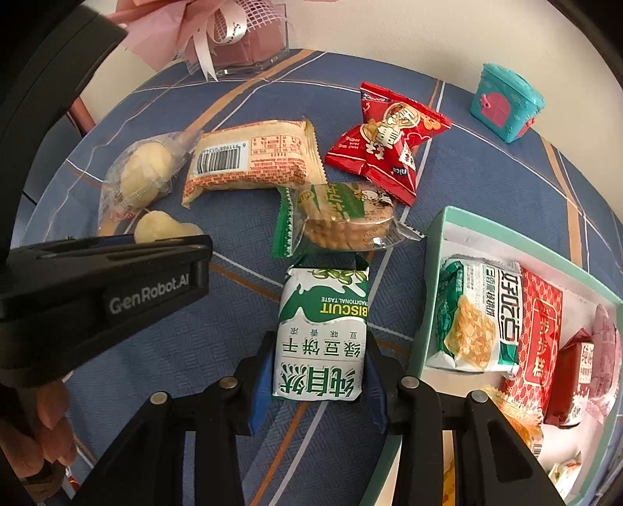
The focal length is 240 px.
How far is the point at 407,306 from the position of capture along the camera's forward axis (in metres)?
0.128

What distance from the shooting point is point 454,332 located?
0.317ft

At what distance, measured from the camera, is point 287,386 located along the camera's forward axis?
0.313 ft

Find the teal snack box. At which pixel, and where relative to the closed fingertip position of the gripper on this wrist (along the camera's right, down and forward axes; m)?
(436, 249), offset (0.061, -0.049, -0.018)

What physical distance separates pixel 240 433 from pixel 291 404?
0.055 metres

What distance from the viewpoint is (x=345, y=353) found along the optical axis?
0.098m

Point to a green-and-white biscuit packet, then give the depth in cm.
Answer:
(322, 335), 10.0 cm

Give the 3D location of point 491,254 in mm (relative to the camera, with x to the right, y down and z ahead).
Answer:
(120, -13, 132)

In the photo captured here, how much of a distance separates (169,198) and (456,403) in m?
0.223

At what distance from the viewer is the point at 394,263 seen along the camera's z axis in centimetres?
13.7

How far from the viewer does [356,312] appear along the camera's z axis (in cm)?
10.3

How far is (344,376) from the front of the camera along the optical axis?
0.096m

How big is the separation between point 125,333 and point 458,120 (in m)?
0.317

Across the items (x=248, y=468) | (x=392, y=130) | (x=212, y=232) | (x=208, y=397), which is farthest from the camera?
(x=212, y=232)

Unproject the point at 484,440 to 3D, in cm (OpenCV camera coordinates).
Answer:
(4.9, 4.9, 4.3)

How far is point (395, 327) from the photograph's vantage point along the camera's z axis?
12.4 cm

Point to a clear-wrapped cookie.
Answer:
(343, 222)

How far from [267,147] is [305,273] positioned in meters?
0.088

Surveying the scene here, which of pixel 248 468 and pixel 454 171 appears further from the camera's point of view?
pixel 454 171

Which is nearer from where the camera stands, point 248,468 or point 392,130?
point 248,468
